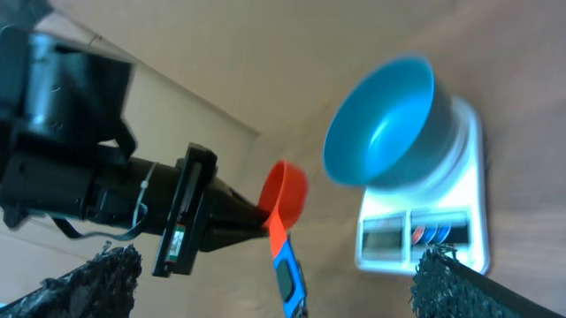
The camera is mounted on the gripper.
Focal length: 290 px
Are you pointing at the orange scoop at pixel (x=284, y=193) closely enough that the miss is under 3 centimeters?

No

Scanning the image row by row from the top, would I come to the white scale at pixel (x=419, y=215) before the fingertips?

Yes

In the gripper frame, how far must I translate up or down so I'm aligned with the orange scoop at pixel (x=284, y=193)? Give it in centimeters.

Down 4.6 centimeters

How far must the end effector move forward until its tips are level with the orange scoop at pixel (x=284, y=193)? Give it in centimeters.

12.0 centimeters

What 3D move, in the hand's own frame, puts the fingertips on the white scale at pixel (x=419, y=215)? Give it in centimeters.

Right 15.2 centimeters, down 11.7 centimeters and forward 19.0 centimeters

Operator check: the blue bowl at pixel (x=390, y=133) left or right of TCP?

Right

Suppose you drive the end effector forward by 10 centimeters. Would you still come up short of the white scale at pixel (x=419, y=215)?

Yes

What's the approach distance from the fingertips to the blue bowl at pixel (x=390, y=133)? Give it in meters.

0.298 meters

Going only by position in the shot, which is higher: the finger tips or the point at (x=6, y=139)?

The point at (x=6, y=139)

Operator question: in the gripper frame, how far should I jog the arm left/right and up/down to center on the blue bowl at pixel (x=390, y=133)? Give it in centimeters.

Right 14.7 centimeters and down 6.1 centimeters

